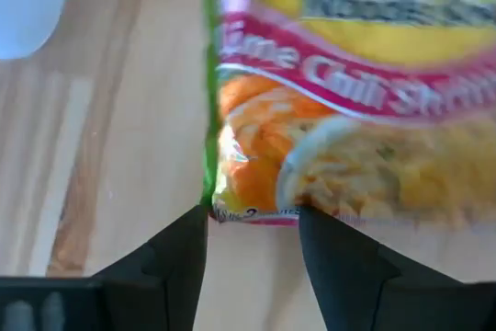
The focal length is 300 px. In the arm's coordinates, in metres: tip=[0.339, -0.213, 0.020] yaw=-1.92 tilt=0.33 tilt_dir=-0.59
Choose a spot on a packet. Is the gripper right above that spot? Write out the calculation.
Packet: at (366, 119)
Where the gripper would land: (258, 219)
Gap right in the picture ≈ 0.039 m
Gap up in the picture ≈ 0.036 m
Picture right, in the arm's axes = (cos(yaw), sin(yaw)) = (cos(-1.92), sin(-1.92)) = (-0.342, -0.940)
Picture up, in the arm's axes = (-sin(yaw), cos(yaw)) = (0.940, -0.342)
Move = gap right × picture right + gap up × picture up = 0.039 × (-0.342, -0.940) + 0.036 × (0.940, -0.342) = (0.021, -0.049) m
New position = tip + move = (0.339, -0.213) + (0.021, -0.049) = (0.360, -0.262) m
Length of the move = √(0.021² + (-0.049)²) = 0.053 m
Lined up (within 0.02 m)? 0.053 ≥ 0.02, so no
